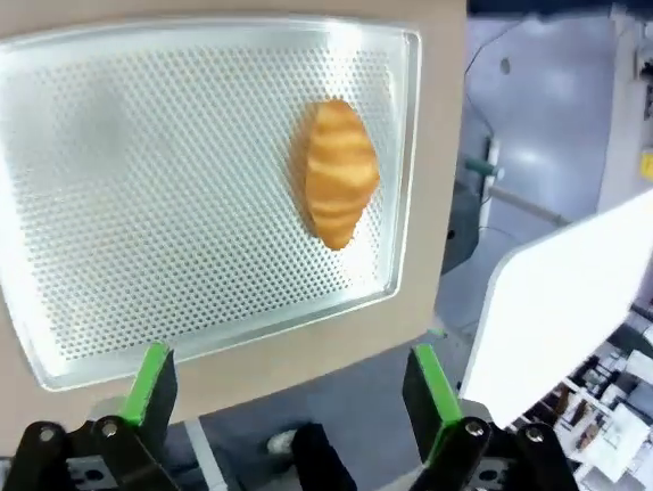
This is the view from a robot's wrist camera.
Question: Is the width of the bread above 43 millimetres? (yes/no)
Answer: yes

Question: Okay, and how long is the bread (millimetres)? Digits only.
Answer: 135

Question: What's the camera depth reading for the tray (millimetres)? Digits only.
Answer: 299

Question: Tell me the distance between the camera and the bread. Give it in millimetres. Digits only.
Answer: 342

